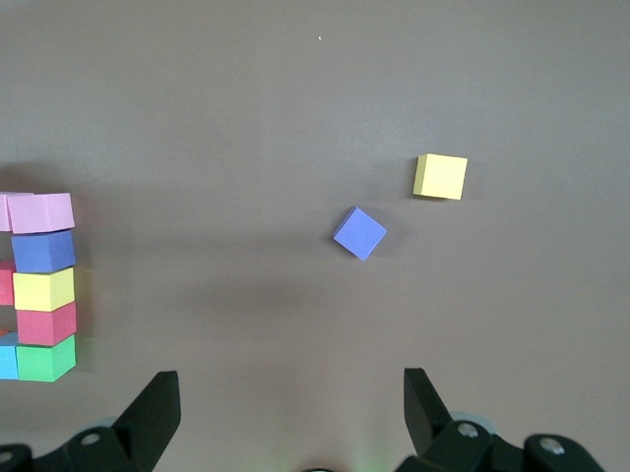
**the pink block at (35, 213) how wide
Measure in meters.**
0.059

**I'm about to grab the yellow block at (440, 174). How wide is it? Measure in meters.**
0.072

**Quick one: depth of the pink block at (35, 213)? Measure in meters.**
0.596

